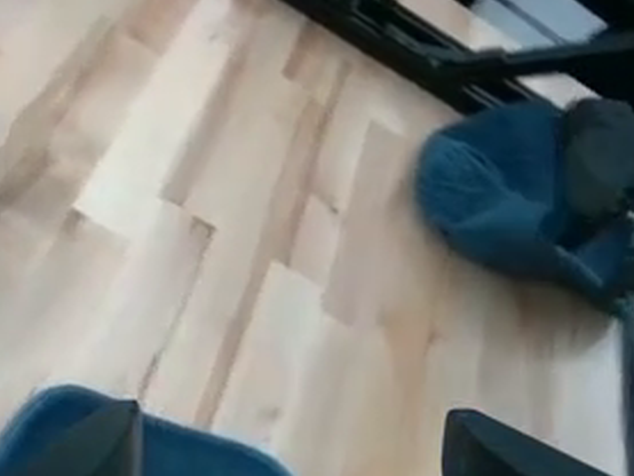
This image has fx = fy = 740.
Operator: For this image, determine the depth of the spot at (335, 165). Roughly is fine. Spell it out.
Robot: Six hundred one millimetres.
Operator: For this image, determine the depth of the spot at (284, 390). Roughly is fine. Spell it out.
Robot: Four hundred fifty-eight millimetres.
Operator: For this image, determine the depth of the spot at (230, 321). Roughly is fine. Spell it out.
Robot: Four hundred sixty-five millimetres.
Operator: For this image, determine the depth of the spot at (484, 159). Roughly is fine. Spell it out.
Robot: Six hundred fifty-six millimetres.
